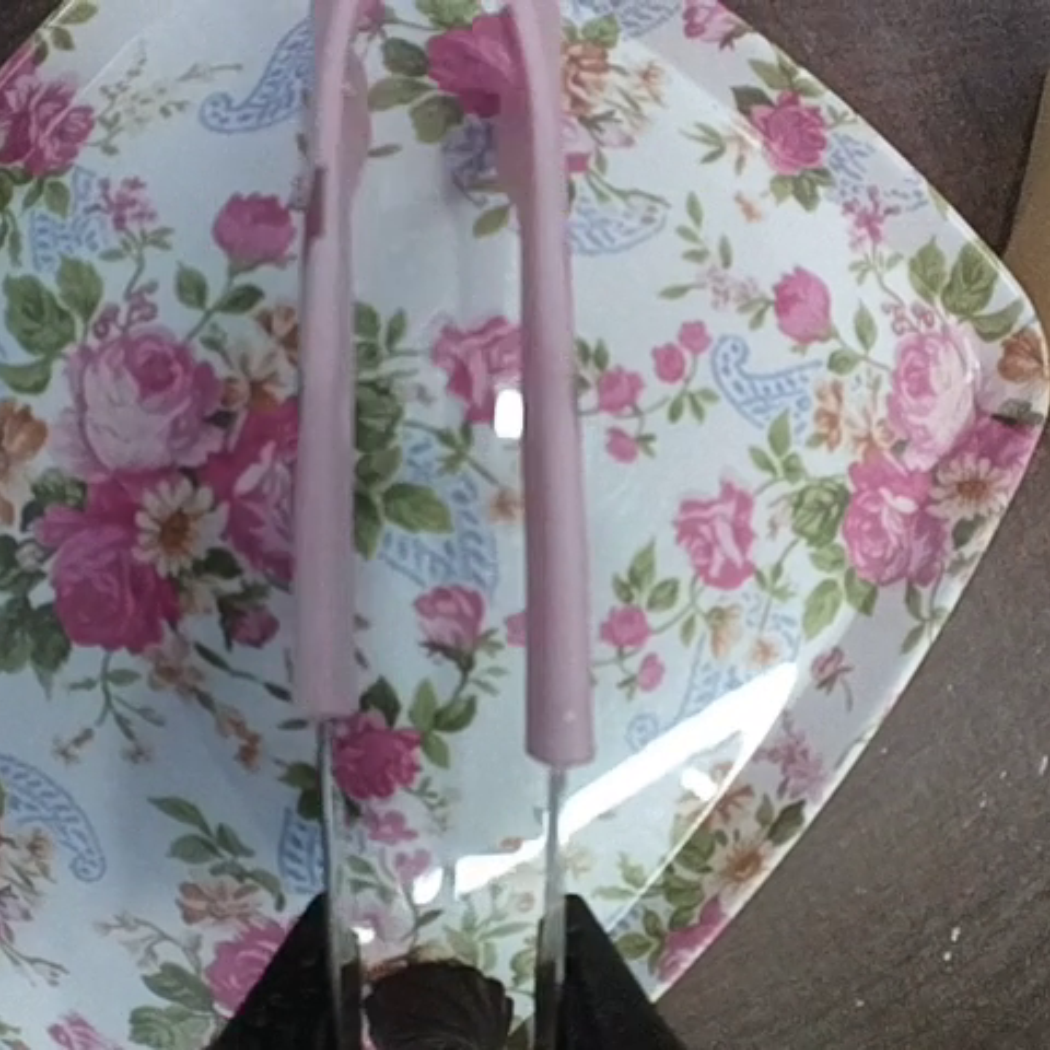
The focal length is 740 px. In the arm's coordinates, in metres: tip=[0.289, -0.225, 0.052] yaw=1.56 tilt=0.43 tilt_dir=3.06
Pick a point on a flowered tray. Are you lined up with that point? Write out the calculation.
Flowered tray: pixel (18, 777)
Going straight down, the gripper lands at: (441, 831)
Offset right in the picture: about -0.084 m
Offset up in the picture: about 0.006 m
Picture right, in the arm's axes = (cos(yaw), sin(yaw)) = (cos(1.56), sin(1.56)) = (0.011, 1.000)
Picture up, in the arm's axes = (-sin(yaw), cos(yaw)) = (-1.000, 0.011)
Move = offset right * picture right + offset up * picture up = -0.084 * (0.011, 1.000) + 0.006 * (-1.000, 0.011) = (-0.007, -0.084) m
Goal = tip + move = (0.289, -0.225) + (-0.007, -0.084) = (0.282, -0.309) m
Length of the move = sqrt((-0.007)^2 + (-0.084)^2) = 0.084 m
Lined up (within 0.02 m)? 0.084 >= 0.02, so no
